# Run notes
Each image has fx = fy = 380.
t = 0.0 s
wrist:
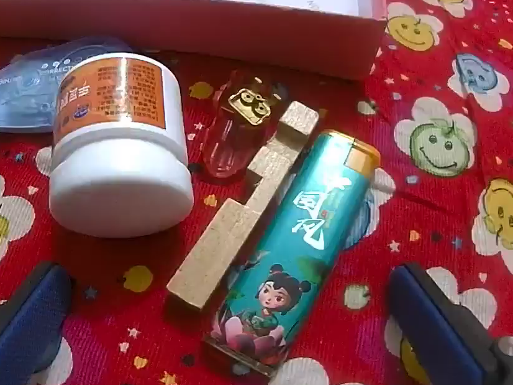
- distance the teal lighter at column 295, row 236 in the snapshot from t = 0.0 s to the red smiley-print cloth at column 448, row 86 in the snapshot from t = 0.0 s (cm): 10.9
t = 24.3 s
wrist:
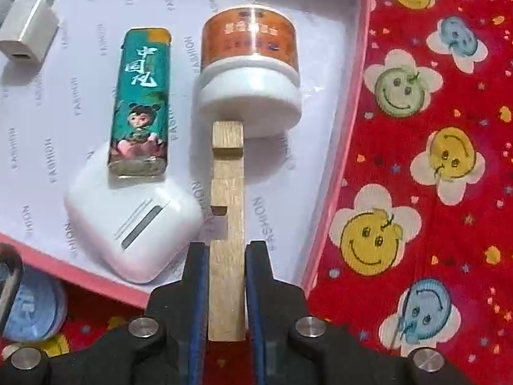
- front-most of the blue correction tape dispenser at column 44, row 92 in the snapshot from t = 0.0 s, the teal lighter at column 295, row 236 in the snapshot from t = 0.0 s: teal lighter
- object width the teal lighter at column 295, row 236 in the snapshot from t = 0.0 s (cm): 2.2
